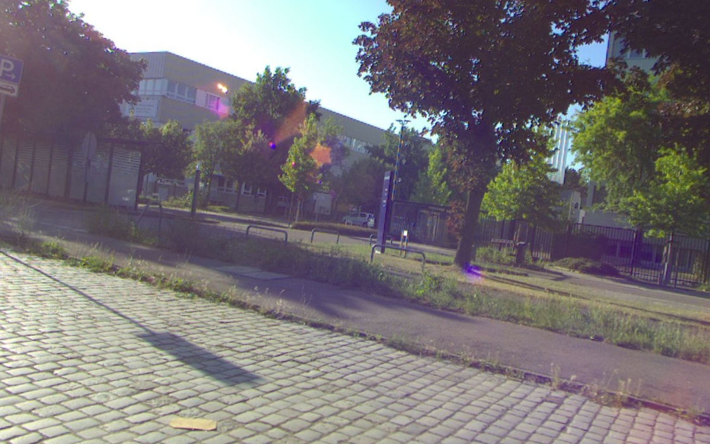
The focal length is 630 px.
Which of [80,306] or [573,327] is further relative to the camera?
[573,327]

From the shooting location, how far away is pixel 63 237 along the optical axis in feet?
42.1

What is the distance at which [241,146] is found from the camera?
2138 inches

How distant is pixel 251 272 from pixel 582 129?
118 feet

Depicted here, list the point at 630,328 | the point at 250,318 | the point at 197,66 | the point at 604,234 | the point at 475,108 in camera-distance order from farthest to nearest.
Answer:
1. the point at 197,66
2. the point at 604,234
3. the point at 475,108
4. the point at 630,328
5. the point at 250,318

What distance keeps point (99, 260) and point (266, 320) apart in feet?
12.9

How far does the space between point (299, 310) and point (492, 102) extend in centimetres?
826

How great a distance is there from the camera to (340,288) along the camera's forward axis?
1040 cm

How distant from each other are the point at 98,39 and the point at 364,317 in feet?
66.5

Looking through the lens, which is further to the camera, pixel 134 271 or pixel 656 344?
pixel 134 271

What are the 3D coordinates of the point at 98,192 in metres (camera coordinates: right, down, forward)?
(-10.96, -1.22, 26.99)

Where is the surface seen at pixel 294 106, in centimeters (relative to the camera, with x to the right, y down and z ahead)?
(-553, -1034, 5833)

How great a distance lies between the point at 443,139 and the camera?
16764mm

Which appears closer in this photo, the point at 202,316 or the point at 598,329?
the point at 202,316

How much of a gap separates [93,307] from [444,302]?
5.04 meters

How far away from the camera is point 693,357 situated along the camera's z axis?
310 inches

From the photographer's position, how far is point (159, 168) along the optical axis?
4448cm

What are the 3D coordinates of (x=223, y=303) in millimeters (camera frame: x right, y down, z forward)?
(-1771, 1061, 8530)

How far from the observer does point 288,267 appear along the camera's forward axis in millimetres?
11673

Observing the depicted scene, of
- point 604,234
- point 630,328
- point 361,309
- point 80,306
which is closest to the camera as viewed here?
point 80,306

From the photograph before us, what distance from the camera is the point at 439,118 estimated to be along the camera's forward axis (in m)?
15.7

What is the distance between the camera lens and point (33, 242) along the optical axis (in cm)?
1131

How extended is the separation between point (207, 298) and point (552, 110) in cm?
1238
